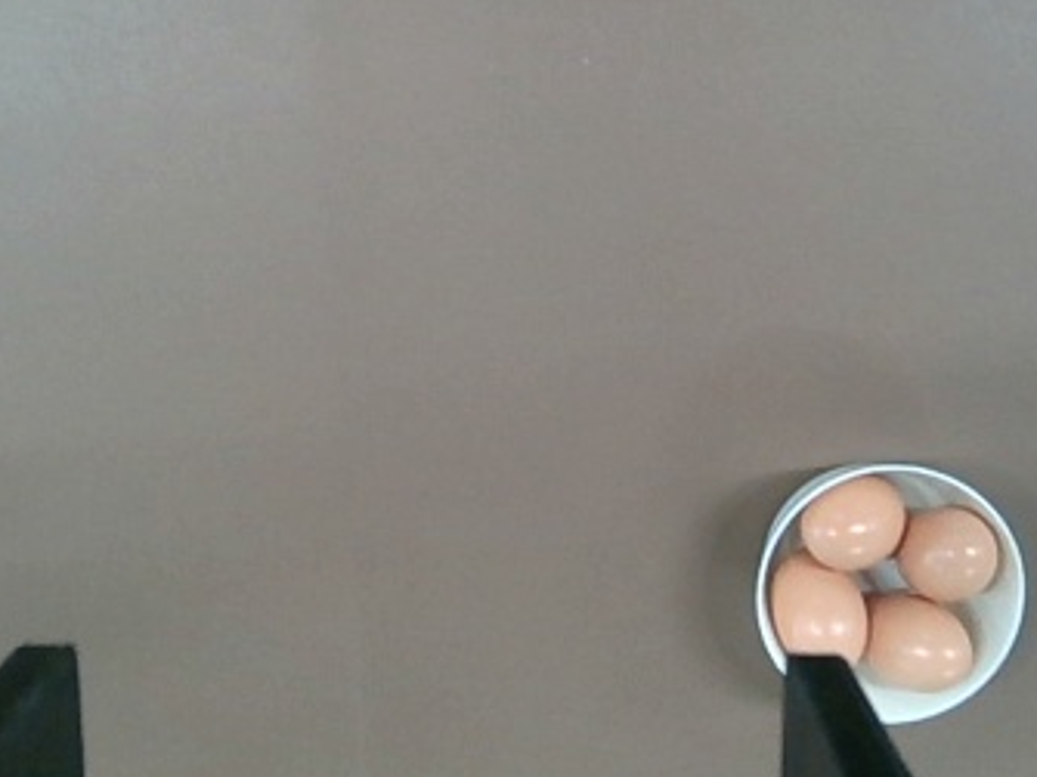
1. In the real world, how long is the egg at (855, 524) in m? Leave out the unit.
0.049
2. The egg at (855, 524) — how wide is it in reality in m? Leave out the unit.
0.034
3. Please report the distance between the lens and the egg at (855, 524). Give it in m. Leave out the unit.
0.520
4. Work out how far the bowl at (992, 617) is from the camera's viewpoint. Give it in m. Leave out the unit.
0.533
